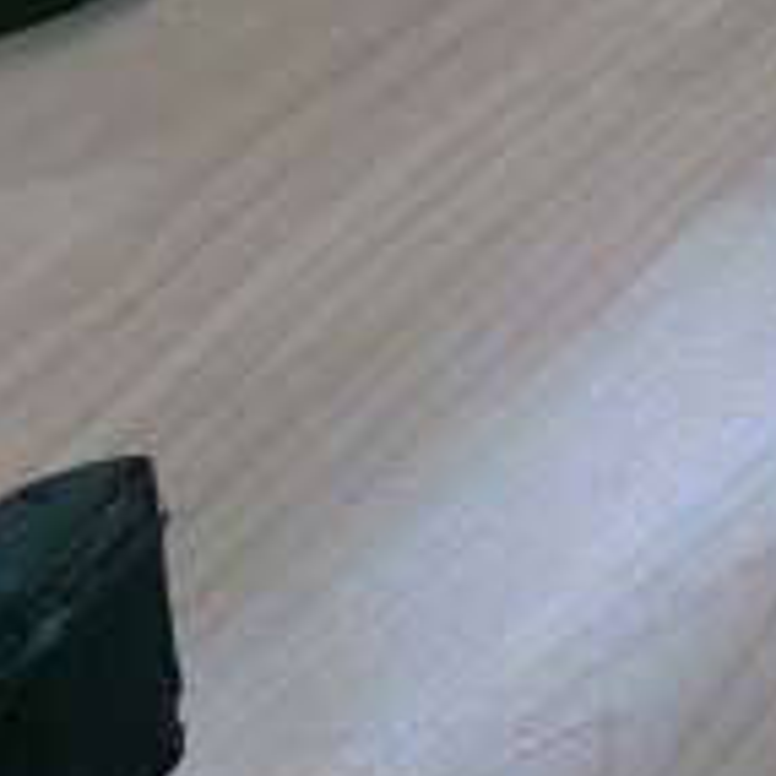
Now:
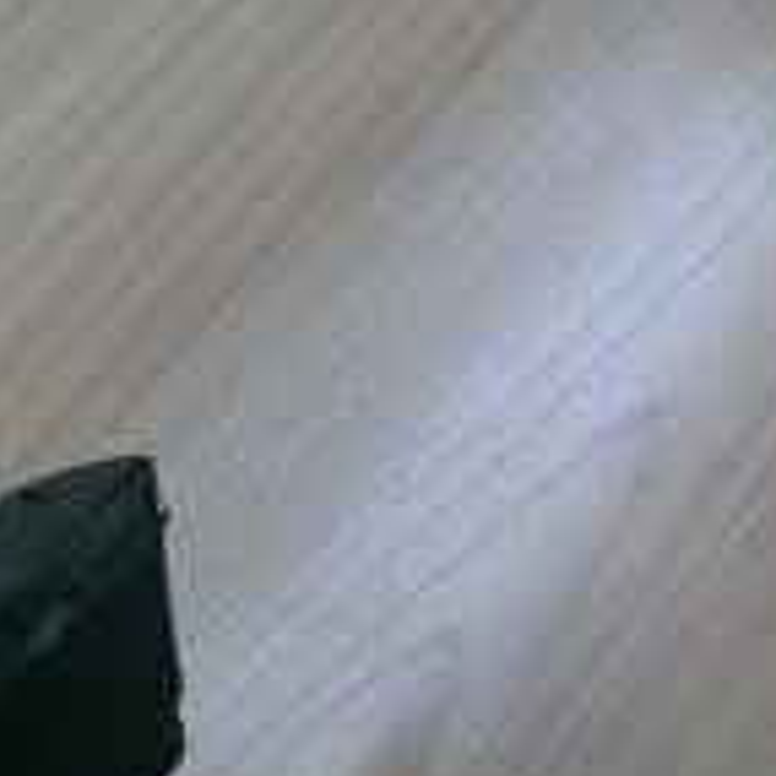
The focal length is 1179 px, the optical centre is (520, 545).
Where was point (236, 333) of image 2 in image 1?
[444, 451]
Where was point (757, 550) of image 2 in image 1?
out of view
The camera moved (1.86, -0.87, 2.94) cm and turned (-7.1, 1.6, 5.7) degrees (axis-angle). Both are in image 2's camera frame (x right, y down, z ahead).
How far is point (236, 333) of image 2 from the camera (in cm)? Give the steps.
Match in image 1: (444, 451)
Lens distortion: small
Without the rotation = (444, 451) rotated by (7.1, -1.6, -5.7) degrees = (393, 311)
Shift in x = 393 - 236 = 157 px
Pixels from centre = 393 - 520 = -127 px
Depth = (focal length · move right - pixels from centre · move ahead) / shift = (1179 · 1.86 - (-127) · 2.94) / 157 = (2192.94 - (-373.38)) / 157 = 2566.32 / 157 = 16.3 cm
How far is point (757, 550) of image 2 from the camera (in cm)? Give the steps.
Match in image 1: out of view, so can't triangulate
Depth by eye ≈ 14.9 cm
